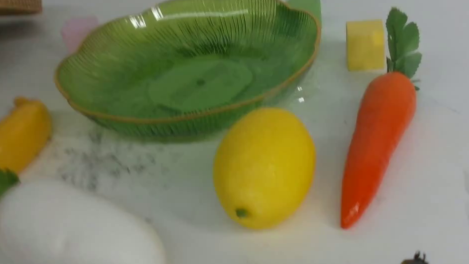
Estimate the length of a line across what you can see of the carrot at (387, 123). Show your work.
Actual size ~ 3.7 cm
Edge pixels: (357, 114), (405, 129)
Apparent size = sqrt((405 - 357)**2 + (129 - 114)**2) = 50 px
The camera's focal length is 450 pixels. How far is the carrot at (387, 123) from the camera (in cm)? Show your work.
Distance = focal length * actual size / apparent size = 450 * 3.7 / 50 = 33.3 cm
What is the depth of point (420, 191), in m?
0.32
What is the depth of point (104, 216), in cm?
26.7
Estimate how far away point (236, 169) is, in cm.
26.6
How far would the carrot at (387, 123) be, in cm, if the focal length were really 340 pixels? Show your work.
Distance = focal length * actual size / apparent size = 340 * 3.7 / 50 = 25.2 cm
